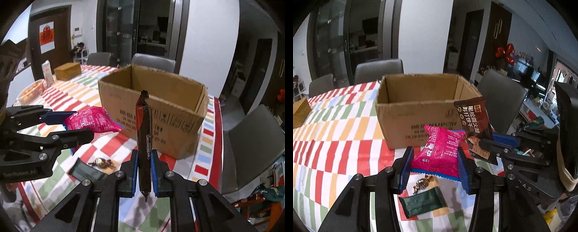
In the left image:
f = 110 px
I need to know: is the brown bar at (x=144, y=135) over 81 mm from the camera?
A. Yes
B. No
A
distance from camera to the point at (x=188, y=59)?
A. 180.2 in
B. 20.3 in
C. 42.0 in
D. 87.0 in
C
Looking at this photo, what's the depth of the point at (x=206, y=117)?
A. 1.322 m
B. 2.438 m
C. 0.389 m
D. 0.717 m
C
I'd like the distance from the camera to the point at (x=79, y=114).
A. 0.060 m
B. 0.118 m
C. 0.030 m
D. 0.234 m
B
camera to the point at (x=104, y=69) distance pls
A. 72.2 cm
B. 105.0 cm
A
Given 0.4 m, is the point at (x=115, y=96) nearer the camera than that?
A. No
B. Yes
B
